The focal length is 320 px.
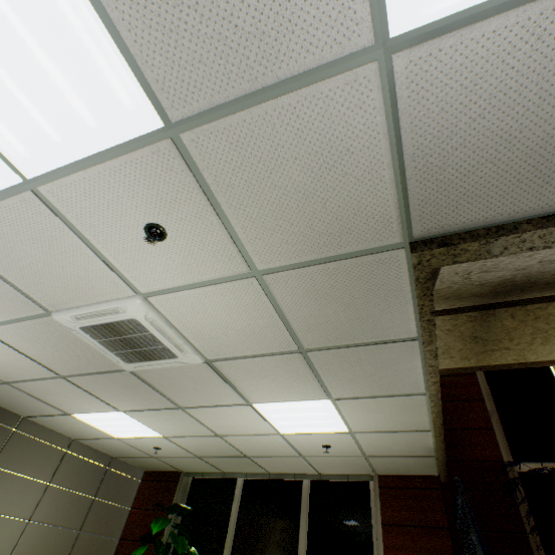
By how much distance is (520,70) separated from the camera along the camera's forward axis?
4.01 feet

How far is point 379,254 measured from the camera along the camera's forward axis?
1.96 meters

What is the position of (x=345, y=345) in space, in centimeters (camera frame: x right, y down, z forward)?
(59, 59, 273)

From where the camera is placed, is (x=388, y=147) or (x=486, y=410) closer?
(x=388, y=147)

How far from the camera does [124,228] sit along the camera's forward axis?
2.09 meters

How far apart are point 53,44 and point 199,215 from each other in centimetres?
93

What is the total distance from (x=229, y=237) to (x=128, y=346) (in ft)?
5.77

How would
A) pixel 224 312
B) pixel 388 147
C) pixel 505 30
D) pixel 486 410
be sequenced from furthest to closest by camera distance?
pixel 486 410 → pixel 224 312 → pixel 388 147 → pixel 505 30

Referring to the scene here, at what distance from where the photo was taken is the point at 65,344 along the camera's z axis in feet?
10.9

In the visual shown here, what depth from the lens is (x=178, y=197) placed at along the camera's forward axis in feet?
6.12

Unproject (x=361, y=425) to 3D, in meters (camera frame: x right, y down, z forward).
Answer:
(1.05, 1.84, 3.90)

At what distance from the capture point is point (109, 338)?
9.86 ft

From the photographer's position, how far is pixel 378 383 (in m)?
3.11

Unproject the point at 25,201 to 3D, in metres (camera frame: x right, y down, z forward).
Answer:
(-1.52, -0.46, 2.04)

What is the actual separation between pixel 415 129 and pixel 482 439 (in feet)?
18.8

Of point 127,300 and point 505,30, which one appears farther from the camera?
point 127,300

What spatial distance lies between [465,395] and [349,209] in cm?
558

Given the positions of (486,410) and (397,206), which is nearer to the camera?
(397,206)

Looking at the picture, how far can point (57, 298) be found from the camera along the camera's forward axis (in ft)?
9.01

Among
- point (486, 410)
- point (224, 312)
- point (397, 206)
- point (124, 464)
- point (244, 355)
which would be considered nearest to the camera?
point (397, 206)

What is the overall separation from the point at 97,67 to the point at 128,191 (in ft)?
1.99

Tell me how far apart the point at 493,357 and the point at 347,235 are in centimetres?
527

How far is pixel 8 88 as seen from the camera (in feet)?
5.14
